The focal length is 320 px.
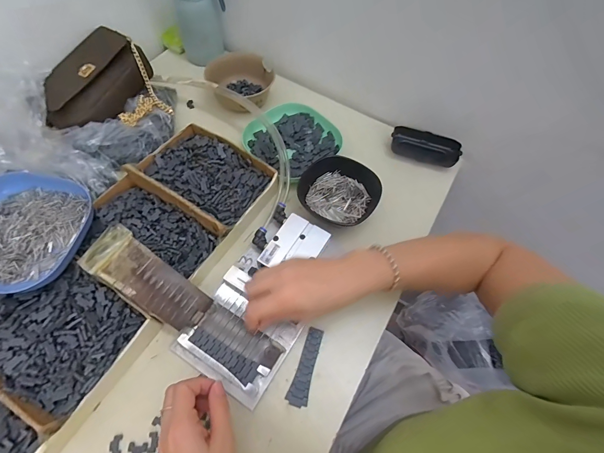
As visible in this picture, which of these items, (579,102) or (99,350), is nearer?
(579,102)

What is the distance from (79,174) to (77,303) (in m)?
0.166

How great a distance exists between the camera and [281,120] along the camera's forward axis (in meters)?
0.538

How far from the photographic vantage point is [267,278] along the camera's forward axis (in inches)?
12.73

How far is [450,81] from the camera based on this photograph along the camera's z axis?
1.380 ft

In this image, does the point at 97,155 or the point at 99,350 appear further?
the point at 97,155

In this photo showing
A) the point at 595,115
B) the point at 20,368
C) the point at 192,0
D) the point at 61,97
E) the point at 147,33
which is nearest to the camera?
the point at 595,115

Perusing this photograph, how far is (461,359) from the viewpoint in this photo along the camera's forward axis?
2.417ft

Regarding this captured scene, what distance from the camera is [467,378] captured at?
62.9 centimetres

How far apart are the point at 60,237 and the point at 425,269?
42.6 centimetres

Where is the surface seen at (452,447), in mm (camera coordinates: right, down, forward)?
(129, 190, 273)

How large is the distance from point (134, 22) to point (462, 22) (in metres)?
0.549

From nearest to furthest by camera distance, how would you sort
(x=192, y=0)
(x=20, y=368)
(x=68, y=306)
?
(x=20, y=368)
(x=68, y=306)
(x=192, y=0)

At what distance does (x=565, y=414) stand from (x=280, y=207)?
339 mm

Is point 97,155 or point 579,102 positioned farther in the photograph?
point 97,155

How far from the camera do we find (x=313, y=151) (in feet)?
1.686

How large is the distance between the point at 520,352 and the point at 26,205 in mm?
539

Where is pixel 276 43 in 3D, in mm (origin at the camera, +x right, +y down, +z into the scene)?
(-53, -383, 663)

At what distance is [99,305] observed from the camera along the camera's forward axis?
1.163 feet

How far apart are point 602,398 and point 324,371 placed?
241 mm

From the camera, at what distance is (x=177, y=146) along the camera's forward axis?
1.526 feet

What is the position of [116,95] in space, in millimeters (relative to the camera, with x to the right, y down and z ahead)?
(-279, -197, 478)

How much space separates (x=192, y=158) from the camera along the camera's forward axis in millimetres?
460
